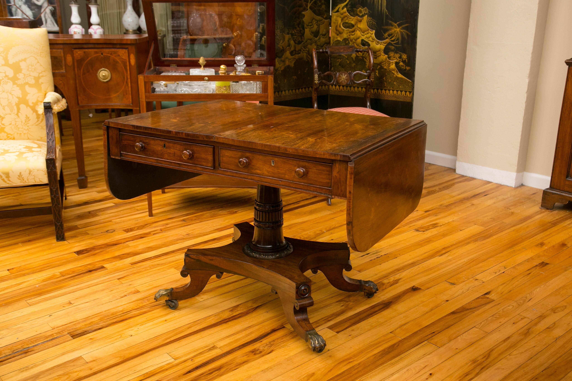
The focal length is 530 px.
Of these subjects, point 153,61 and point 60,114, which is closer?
point 153,61

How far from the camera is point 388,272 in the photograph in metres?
2.59

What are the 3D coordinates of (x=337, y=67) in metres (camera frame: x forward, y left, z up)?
(5.02, -0.49, 1.16)

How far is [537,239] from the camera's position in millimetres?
2979

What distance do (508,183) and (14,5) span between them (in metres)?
4.90

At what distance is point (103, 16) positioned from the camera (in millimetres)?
5910

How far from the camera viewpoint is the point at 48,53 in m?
3.18

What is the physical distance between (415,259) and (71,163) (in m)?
3.04

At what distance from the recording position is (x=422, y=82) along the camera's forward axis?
4.49 meters

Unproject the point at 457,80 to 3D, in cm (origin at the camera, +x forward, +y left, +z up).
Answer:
(425, -137, 89)

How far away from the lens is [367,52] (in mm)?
4629

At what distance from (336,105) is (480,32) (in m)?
1.65

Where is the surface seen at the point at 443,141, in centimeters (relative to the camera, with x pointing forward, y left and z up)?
(447, -132, 41)

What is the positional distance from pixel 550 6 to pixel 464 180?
1338 mm

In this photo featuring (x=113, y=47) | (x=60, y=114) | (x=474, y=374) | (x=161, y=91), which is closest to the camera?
(x=474, y=374)

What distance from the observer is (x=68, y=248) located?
9.28ft

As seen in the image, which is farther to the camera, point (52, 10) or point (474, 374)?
point (52, 10)

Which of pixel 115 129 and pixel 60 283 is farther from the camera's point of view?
pixel 60 283

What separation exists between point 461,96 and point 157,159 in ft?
9.71

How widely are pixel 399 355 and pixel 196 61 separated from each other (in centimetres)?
245

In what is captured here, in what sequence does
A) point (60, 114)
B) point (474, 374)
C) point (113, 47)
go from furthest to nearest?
point (60, 114) → point (113, 47) → point (474, 374)

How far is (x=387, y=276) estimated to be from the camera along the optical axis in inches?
101

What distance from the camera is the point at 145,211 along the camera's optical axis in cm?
339
